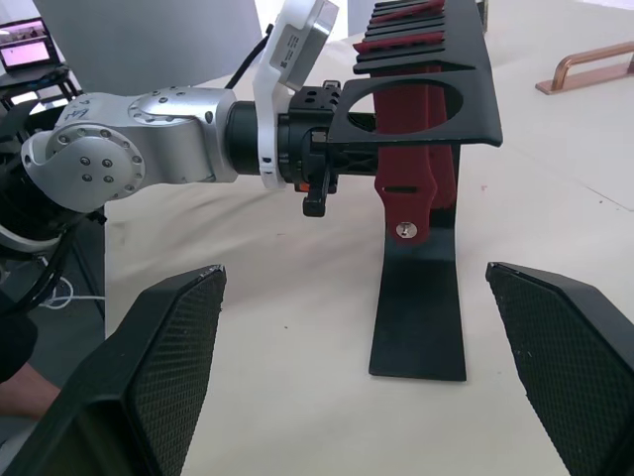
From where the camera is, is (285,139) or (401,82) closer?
(401,82)

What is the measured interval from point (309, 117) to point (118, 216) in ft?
0.81

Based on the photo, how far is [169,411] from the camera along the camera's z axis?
6.7 centimetres

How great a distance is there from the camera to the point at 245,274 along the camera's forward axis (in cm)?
29.6

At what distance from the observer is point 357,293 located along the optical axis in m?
0.27

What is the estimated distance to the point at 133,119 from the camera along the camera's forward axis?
23.3 centimetres

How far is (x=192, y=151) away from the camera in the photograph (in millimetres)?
245

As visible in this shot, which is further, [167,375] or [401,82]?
[401,82]

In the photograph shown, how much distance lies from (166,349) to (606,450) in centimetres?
7.2

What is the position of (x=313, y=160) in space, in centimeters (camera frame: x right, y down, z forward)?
(-0.2, -4.4, 23.2)

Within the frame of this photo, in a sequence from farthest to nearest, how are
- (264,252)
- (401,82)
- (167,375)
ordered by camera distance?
(264,252), (401,82), (167,375)

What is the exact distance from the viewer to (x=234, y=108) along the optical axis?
24.7 centimetres

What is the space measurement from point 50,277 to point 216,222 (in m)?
0.13

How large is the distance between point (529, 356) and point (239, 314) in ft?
0.69

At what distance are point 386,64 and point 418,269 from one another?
144 millimetres

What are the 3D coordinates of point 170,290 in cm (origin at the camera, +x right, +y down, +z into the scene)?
(-2.8, 1.0, 7.6)

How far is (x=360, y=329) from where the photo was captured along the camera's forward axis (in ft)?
0.80

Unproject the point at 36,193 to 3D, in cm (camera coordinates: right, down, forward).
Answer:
(-17.4, -2.6, 24.4)

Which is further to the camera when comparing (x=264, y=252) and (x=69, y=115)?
(x=264, y=252)

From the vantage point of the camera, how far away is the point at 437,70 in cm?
17.0

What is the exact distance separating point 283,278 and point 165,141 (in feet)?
0.40

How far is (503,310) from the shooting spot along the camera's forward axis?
9.6cm

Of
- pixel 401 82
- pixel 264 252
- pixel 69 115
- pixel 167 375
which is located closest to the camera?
pixel 167 375
